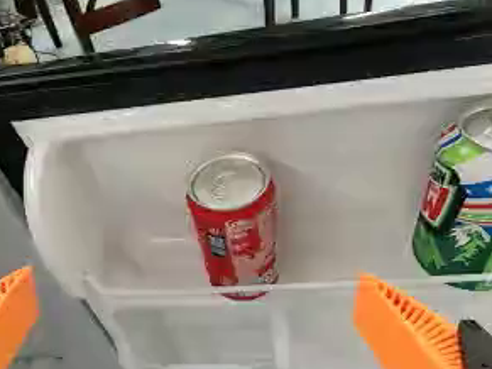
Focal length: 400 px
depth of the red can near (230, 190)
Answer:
25.2 cm
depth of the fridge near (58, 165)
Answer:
27.8 cm
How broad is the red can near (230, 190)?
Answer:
5.2 cm
